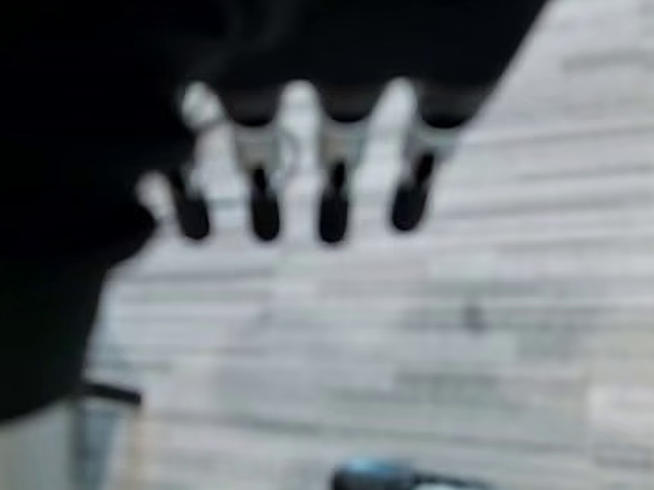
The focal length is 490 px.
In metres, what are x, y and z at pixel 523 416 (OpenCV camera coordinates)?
(0.224, 0.194, 0.543)

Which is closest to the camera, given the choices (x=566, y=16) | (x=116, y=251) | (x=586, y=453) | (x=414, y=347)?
(x=116, y=251)

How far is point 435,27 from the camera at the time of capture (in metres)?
0.083

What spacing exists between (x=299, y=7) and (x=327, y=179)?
8.8 cm

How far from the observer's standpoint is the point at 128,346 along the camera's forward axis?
29.62 inches

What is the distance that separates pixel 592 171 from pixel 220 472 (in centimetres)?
61.3

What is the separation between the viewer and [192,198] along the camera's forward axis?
0.158 meters

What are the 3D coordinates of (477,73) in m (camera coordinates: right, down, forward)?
(0.027, -0.030, 0.096)

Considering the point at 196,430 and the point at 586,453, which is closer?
the point at 586,453

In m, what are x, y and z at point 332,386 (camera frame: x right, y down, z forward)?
(0.008, 0.186, 0.624)

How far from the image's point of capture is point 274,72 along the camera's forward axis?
93 millimetres

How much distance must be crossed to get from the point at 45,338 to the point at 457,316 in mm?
580

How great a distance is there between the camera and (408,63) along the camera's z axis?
3.57 inches

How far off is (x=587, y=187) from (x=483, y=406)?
0.990 feet

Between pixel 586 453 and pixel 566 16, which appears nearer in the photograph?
pixel 586 453

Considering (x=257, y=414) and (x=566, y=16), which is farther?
(x=566, y=16)

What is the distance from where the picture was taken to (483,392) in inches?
22.32

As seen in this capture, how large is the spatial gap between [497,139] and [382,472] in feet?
1.523

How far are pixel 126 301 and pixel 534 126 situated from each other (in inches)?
25.90

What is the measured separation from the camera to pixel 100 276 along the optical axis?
0.254 ft

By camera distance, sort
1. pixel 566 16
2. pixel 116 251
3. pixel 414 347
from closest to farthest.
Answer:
pixel 116 251 < pixel 414 347 < pixel 566 16

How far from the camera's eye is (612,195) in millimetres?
623

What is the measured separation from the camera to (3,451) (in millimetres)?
111
